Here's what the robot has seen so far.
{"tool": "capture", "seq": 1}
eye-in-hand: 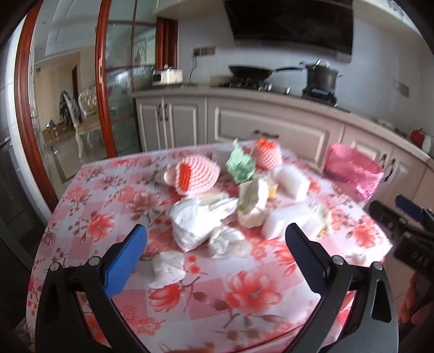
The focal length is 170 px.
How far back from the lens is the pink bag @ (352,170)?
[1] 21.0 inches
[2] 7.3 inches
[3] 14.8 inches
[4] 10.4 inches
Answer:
3
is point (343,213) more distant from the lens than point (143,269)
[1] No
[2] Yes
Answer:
2
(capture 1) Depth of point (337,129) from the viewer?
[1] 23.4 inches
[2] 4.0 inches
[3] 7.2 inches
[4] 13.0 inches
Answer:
1
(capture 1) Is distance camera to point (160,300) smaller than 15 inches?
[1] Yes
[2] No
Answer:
1
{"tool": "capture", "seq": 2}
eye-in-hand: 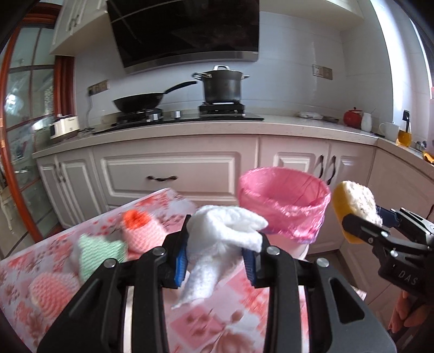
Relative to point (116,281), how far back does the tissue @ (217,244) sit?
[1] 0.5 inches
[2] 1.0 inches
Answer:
2
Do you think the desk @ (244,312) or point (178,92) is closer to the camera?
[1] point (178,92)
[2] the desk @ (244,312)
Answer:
2
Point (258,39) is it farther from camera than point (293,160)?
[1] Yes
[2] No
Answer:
1
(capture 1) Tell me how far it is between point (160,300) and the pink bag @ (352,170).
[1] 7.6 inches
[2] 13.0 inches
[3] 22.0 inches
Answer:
3
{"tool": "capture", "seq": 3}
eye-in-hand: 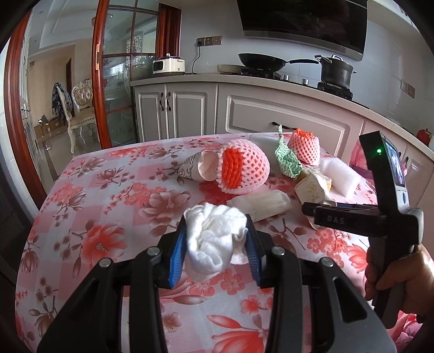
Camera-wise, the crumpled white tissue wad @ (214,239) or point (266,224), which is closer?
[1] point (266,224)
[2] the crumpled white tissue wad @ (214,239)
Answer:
2
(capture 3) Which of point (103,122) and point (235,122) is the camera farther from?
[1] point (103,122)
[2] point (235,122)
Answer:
1
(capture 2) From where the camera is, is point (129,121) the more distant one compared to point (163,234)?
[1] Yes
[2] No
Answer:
1
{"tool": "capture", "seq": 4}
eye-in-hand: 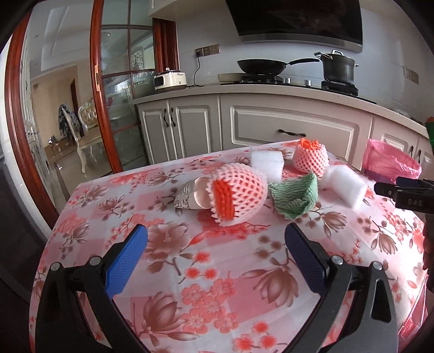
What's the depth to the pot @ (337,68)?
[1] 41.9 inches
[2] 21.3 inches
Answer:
2
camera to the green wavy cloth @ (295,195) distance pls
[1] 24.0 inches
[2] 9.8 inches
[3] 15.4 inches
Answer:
2
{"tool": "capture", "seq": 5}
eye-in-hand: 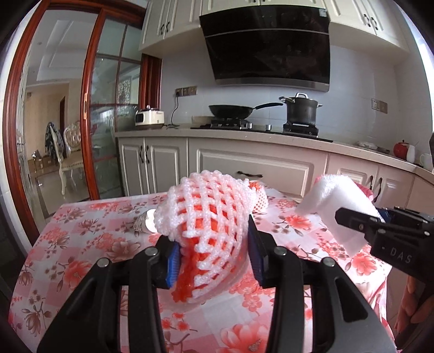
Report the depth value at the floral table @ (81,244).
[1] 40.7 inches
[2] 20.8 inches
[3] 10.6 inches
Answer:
3
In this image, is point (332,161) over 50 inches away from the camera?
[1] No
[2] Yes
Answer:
1
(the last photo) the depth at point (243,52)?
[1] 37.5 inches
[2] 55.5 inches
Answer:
1
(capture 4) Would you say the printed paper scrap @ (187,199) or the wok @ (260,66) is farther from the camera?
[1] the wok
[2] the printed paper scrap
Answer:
1
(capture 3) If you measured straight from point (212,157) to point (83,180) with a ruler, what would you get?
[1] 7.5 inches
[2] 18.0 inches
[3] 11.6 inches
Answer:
3
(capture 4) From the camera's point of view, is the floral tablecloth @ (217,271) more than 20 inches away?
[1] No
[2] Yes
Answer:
1
